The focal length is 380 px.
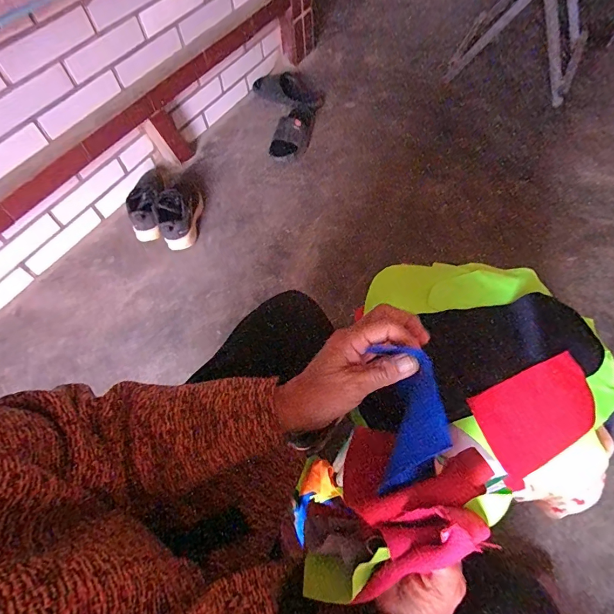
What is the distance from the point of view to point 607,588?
0.70m

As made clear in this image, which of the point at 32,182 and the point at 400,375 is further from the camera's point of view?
the point at 32,182

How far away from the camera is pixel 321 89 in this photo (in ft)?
4.56

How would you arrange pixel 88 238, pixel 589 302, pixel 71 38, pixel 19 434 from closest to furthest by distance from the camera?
pixel 19 434 < pixel 71 38 < pixel 589 302 < pixel 88 238

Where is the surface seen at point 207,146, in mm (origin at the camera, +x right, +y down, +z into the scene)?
(-341, -553, 1318)

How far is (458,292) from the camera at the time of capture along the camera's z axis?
1.633 feet

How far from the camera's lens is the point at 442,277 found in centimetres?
51.7

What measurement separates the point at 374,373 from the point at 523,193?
1119mm

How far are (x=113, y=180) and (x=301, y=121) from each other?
2.022 feet

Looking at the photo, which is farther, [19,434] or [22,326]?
[22,326]

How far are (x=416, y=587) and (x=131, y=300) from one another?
96.8 cm

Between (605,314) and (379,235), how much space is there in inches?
23.55

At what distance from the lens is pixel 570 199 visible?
1.14 meters

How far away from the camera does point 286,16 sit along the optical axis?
4.487ft

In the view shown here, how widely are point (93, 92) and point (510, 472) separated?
3.850 ft

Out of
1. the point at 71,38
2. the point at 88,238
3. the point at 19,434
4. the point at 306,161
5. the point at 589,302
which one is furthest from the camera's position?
the point at 306,161

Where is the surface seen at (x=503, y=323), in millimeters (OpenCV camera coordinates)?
(245, 21, 477)

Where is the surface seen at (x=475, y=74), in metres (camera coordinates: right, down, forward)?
(0.631, -0.872, 1.437)

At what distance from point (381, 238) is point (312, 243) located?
0.20 m

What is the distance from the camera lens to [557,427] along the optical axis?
1.350 ft

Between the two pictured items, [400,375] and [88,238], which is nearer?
[400,375]

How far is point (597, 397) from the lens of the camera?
430 mm

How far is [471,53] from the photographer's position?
1331mm
